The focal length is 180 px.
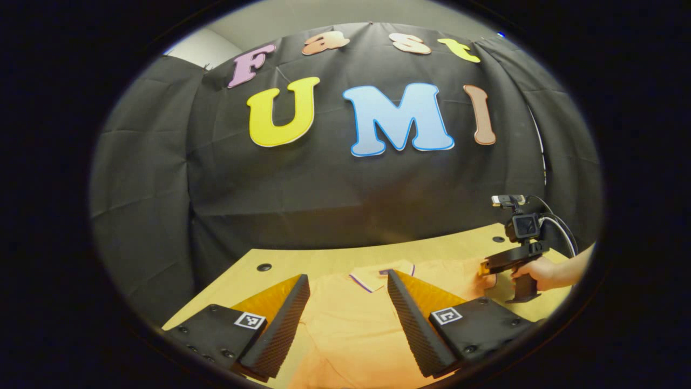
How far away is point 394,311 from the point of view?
0.924ft

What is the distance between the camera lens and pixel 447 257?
0.45 metres

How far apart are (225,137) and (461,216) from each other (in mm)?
1141

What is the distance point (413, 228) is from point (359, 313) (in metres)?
0.42

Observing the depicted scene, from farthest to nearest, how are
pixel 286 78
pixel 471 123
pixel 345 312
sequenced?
1. pixel 286 78
2. pixel 471 123
3. pixel 345 312

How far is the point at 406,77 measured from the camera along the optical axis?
0.52 m

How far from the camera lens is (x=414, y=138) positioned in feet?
1.83

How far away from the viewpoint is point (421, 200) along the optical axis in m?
0.59

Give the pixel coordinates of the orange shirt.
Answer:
[345, 330]

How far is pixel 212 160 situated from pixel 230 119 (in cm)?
24.7

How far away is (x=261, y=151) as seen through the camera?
62.7cm

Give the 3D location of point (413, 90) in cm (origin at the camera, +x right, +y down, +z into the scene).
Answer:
(27.7, -48.8, 52.4)

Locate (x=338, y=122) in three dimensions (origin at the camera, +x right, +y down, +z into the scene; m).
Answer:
(-0.027, -0.316, 0.590)

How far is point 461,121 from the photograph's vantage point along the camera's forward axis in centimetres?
51.4

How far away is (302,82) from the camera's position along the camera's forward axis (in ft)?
1.94

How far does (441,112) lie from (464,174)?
0.970ft

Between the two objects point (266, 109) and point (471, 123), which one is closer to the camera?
point (471, 123)
